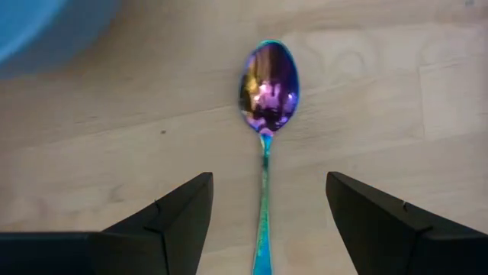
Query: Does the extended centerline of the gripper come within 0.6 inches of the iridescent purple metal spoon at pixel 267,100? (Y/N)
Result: N
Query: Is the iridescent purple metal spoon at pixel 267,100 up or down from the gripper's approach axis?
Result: up
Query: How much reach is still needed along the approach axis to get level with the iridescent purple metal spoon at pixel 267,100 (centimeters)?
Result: 4.8 centimeters
